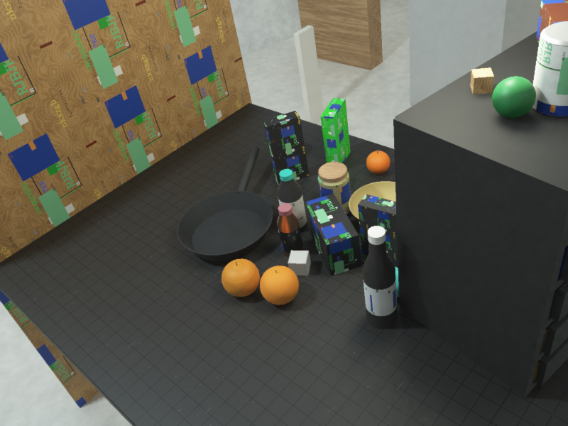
Relative to the camera, the box near 287,145 sits at a depth of 140 cm.
As the crow flies, the bottle near 379,282 to the spot at pixel 109,334 is 59 cm.
The direct distance between the spot at pixel 185,287 and the spot at pixel 159,400 works out to 28 cm.
The camera's distance to the spot at pixel 81,74 comes out to 139 cm.
The Euclidean distance from the spot at pixel 502,361 to the box near 287,145 measures 75 cm.
From the lens, the spot at pixel 275,155 is about 141 cm away.
The estimated distance from the spot at pixel 275,155 to the spot at pixel 81,74 is 55 cm.
